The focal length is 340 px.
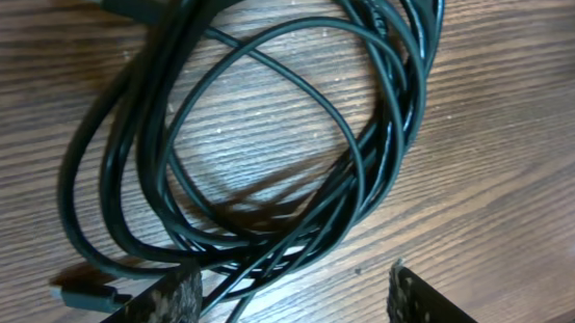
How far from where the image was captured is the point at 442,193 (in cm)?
18.7

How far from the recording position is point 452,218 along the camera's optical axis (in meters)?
0.20

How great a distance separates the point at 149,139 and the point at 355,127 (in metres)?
0.09

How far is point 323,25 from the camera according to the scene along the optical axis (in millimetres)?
123

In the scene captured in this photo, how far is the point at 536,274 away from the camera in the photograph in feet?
0.84

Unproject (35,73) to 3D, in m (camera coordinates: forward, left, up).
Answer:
(0.111, 0.081, 0.029)

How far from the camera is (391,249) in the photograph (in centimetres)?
19.5

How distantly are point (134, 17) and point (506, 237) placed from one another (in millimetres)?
249

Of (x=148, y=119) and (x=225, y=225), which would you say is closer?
(x=148, y=119)

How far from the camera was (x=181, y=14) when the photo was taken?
0.340ft

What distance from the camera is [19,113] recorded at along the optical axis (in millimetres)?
115

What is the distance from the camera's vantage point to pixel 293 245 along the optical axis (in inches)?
6.07

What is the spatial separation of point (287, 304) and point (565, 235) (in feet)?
0.71

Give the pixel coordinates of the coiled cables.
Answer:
[398,98]

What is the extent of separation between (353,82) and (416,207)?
85 millimetres

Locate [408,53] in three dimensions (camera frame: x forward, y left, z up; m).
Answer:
(0.142, -0.051, 0.046)

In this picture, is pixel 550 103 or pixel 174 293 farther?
pixel 550 103
